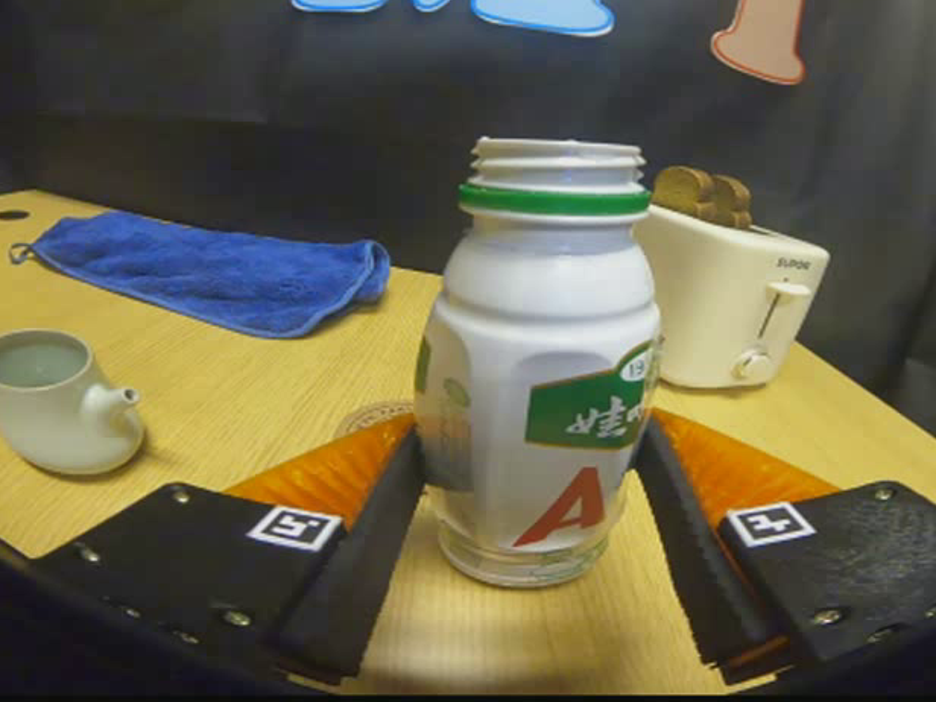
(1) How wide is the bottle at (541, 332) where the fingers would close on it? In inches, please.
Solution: 2 inches
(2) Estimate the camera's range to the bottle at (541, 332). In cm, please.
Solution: 10 centimetres
